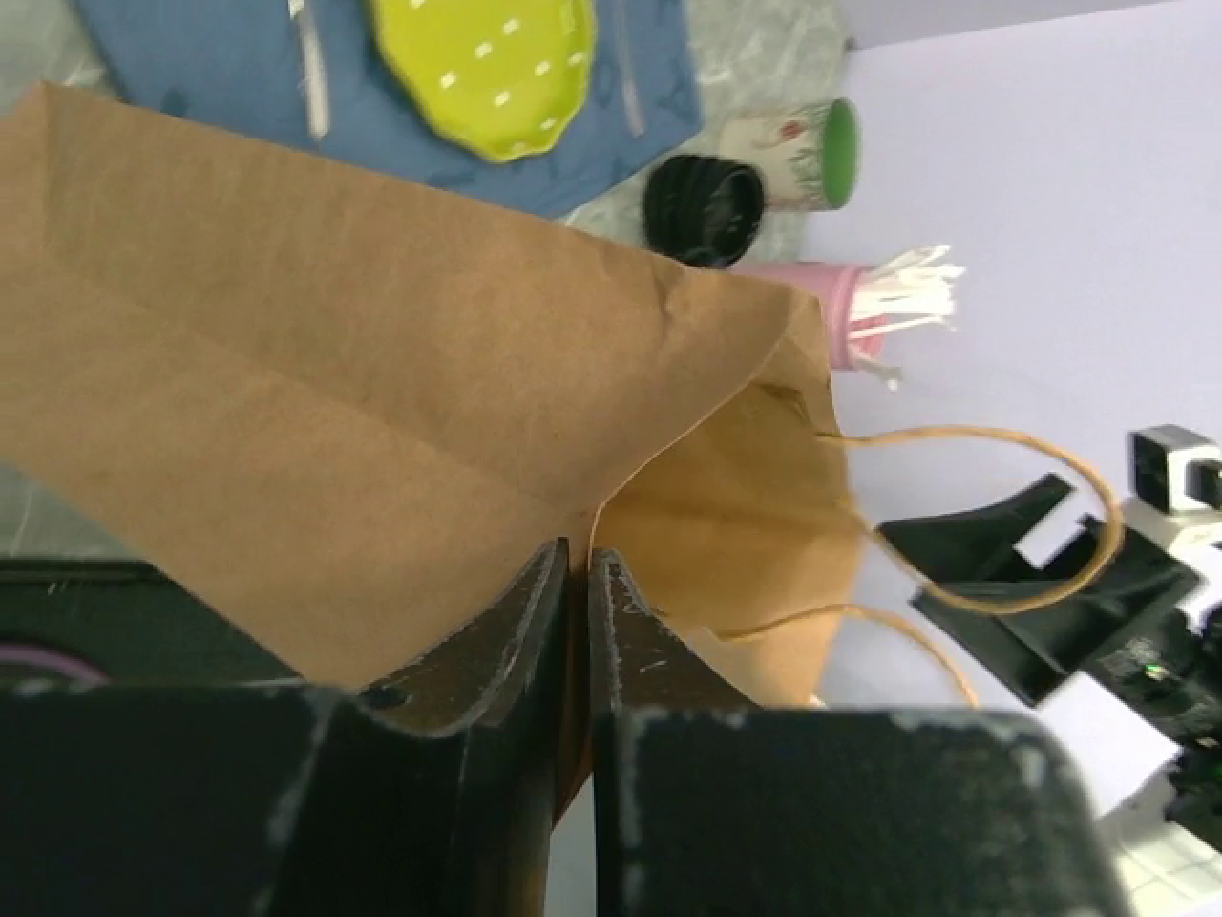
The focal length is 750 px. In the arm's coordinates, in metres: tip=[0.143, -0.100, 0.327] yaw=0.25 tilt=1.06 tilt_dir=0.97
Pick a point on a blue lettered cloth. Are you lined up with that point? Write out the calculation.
Blue lettered cloth: at (214, 62)
Spot straight below the gripper: (455, 514)
Offset right in the image ~ 0.098 m (as if seen from straight overhead; perspective puts the point's pixel left of the landing spot)
Offset up in the image ~ 0.149 m
Image right, in the arm's axes = (cos(yaw), sin(yaw)) = (cos(0.25), sin(0.25)) = (0.969, 0.247)
Image up, in the arm's axes = (-sin(yaw), cos(yaw)) = (-0.247, 0.969)
Move = offset right * image right + offset up * image up = 0.098 * (0.969, 0.247) + 0.149 * (-0.247, 0.969) = (0.058, 0.169) m
Target = tip + move = (0.143, -0.100) + (0.058, 0.169) = (0.201, 0.069) m
Length of the move = sqrt(0.058**2 + 0.169**2) = 0.179 m
Lined up (within 0.02 m)? 0.179 >= 0.02, so no
